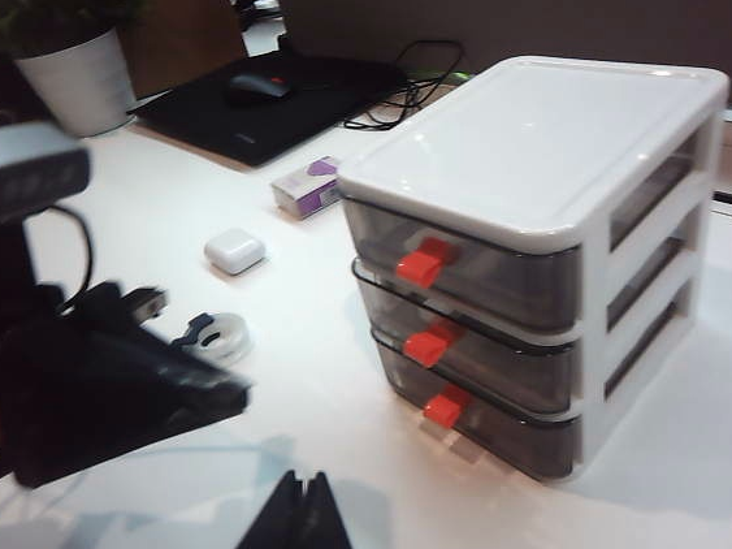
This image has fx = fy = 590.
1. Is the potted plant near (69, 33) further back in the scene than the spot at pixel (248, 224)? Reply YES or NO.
YES
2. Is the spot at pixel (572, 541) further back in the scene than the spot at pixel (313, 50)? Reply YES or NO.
NO
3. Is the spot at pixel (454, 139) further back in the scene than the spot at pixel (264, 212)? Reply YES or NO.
NO
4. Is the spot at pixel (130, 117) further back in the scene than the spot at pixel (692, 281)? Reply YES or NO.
YES
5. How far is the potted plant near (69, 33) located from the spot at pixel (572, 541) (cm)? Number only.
90.5
